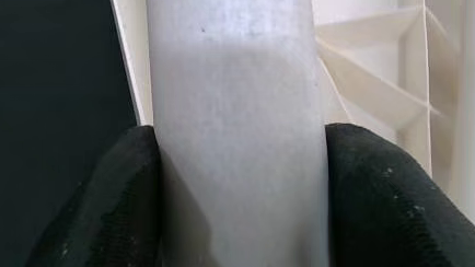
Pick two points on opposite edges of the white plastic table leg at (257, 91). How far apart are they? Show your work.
Actual size: about 3.4 cm
Opposite edges: (153, 98), (319, 87)
Size in pixels = sqrt((319 - 153)^2 + (98 - 87)^2) = 166 px
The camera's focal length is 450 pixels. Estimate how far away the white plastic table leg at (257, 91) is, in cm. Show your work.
Depth = focal length * actual size / size in pixels = 450 * 3.4 / 166 = 9.2 cm
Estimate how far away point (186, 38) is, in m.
0.09
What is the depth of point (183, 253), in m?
0.08
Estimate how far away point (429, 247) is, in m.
0.06
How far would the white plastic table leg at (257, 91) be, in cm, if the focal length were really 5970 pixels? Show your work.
Depth = focal length * actual size / size in pixels = 5970 * 3.4 / 166 = 122.3 cm
